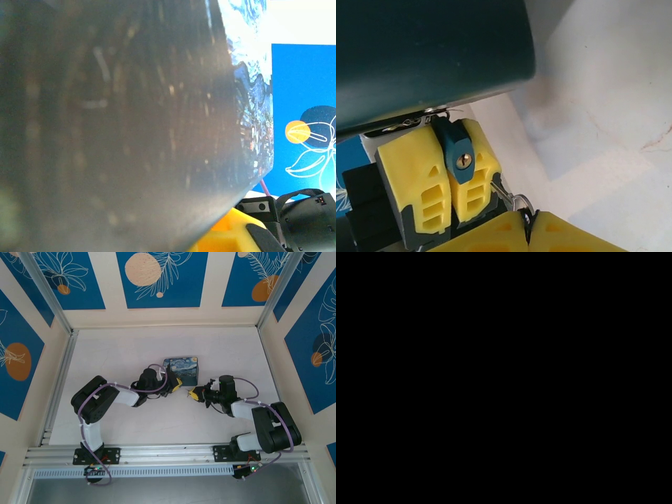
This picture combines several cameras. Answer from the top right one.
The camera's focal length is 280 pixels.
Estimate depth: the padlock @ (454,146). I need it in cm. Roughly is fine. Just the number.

12

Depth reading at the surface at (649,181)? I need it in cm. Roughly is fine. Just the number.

14

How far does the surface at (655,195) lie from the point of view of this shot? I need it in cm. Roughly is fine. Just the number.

14

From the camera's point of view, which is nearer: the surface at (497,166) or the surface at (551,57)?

surface at (497,166)

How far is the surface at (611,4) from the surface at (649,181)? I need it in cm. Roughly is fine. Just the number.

9

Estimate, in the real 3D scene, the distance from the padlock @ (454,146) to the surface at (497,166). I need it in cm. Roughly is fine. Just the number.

3

